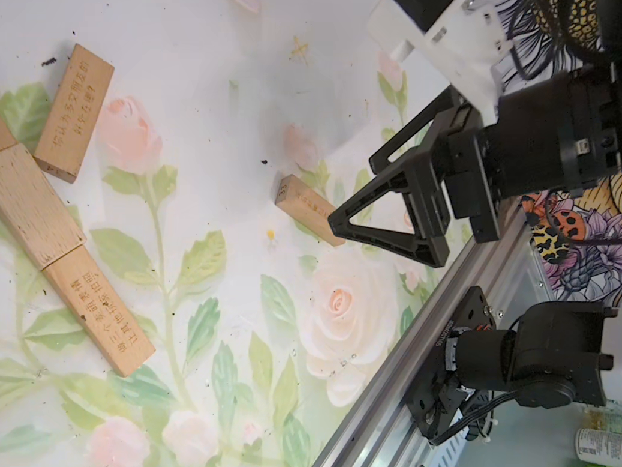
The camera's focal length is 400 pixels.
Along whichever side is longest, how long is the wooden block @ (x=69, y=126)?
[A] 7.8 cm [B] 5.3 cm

A

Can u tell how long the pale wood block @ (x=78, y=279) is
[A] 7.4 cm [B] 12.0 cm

A

